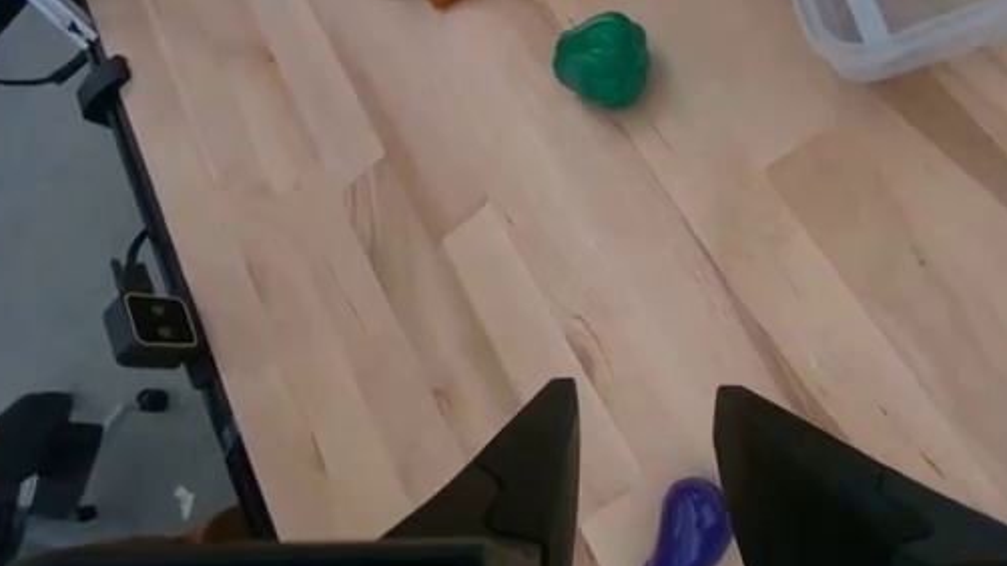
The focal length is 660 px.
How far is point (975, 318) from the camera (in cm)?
30.0
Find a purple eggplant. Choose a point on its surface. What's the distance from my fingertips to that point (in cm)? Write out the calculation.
Where the fingertips would meet: pixel (643, 414), depth ~ 10.9 cm
Purple eggplant: pixel (695, 534), depth ~ 30.7 cm
Ahead = object depth - fingertip depth = 30.7 - 10.9 = 19.8 cm
Right of the fingertips ~ 4.4 cm
Down from the fingertips ~ 9.1 cm
Straight-line distance = sqrt(ahead**2 + right**2 + down**2) = sqrt(19.8**2 + 4.4**2 + 9.1**2) = 22.2 cm
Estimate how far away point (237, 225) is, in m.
0.485
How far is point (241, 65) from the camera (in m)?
0.511
